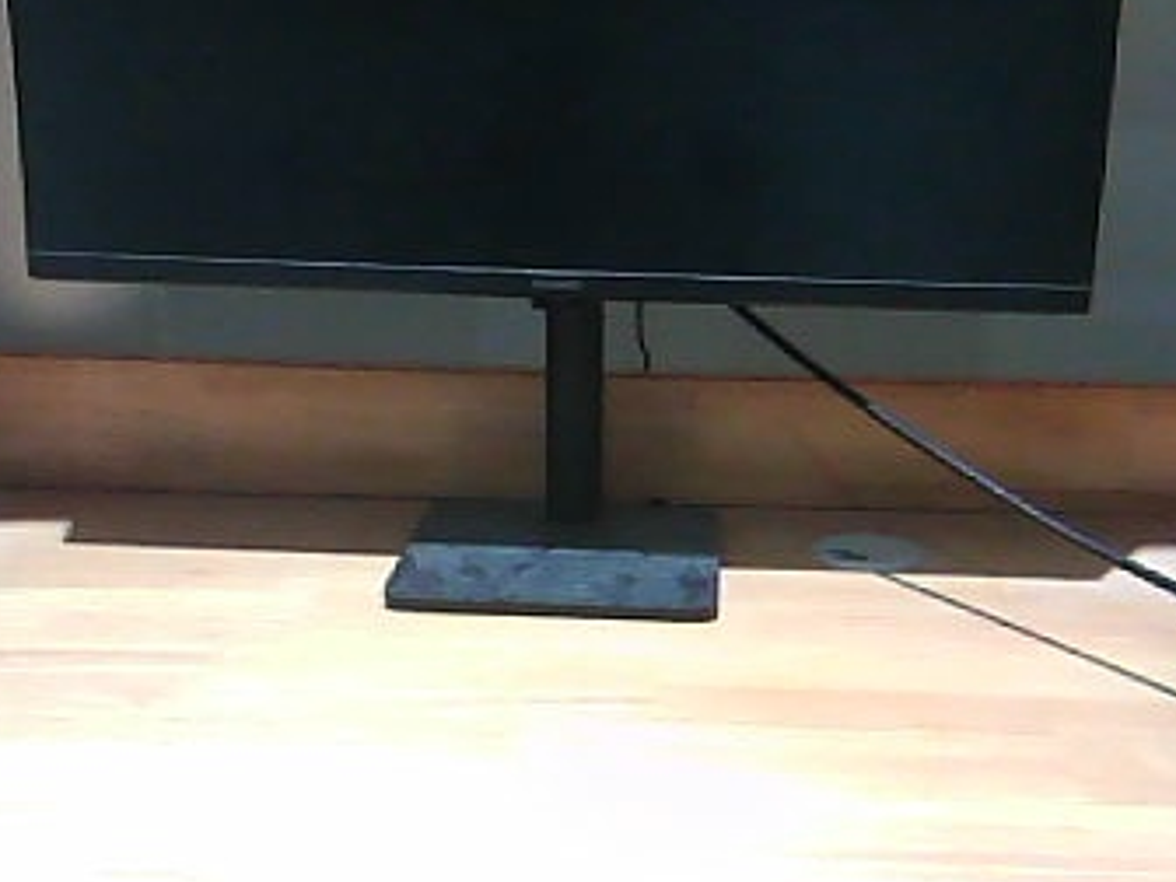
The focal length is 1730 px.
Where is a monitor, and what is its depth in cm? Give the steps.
Position in the image: (572, 50)
Endpoints: (26, 218), (1100, 218)
Span in the image = 1100 - 26 = 1074 px
True span ≈ 52.7 cm
Depth = focal length * true span / span in the image = 1730 * 52.7 / 1074 = 84.9 cm
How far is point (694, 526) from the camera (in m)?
0.974
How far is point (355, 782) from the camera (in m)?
0.681
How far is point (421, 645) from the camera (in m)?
0.813
